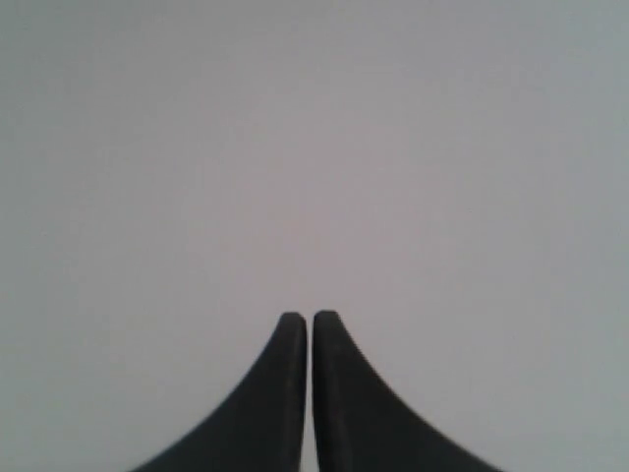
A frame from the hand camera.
Question: Looking at this photo, is point (x=353, y=432) farther from the camera than point (x=366, y=121)?
Answer: No

Question: How much further away from here is point (x=299, y=146) than point (x=359, y=403)?
Answer: 31.1 cm

Question: Point (x=346, y=83) and point (x=366, y=121): distance?
Answer: 3.6 cm

Question: Figure out the depth difference between point (x=237, y=28) and the closer point (x=271, y=430)
Answer: 33.4 cm

Question: How far away from the viewer does point (x=346, y=83) sit?
Answer: 39.5 cm

Question: How far is point (x=353, y=432) located from point (x=271, y=430)?
Answer: 1.1 cm

